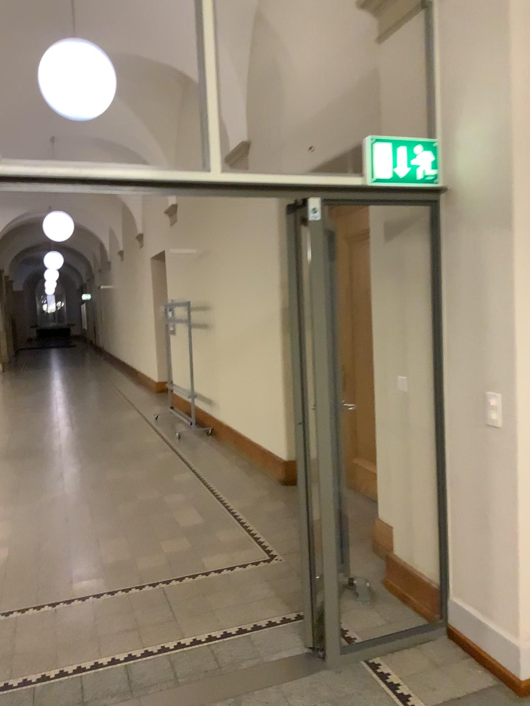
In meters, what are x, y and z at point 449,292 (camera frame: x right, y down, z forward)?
(0.85, -0.24, 2.68)

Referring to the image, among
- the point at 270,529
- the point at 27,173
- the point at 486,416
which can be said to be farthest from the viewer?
the point at 270,529

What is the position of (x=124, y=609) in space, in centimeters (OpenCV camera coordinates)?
(-77, 146, 323)

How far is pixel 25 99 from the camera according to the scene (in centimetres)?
212

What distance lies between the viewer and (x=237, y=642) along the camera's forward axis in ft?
9.44

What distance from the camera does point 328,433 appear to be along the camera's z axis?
2.59 meters

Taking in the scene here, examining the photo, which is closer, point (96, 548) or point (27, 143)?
point (27, 143)

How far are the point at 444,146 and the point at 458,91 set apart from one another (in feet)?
0.75

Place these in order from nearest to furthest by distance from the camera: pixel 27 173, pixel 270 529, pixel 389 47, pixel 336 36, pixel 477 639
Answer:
pixel 27 173, pixel 477 639, pixel 389 47, pixel 336 36, pixel 270 529

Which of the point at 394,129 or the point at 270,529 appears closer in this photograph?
the point at 394,129

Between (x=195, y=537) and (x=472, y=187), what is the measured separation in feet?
9.75

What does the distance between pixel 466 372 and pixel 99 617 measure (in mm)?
2305

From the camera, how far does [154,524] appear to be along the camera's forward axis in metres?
4.44

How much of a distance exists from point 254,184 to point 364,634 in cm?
216

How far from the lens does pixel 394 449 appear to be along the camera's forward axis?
3.18 m

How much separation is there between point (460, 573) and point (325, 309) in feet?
4.65

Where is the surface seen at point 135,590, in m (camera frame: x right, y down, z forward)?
(-0.76, 1.44, 3.44)

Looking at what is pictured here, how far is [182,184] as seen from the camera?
92.7 inches

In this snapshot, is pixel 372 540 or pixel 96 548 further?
pixel 96 548

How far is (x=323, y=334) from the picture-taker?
8.43ft

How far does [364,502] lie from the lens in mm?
2768

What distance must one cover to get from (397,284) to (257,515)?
2.32 metres

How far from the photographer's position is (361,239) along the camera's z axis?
3793mm
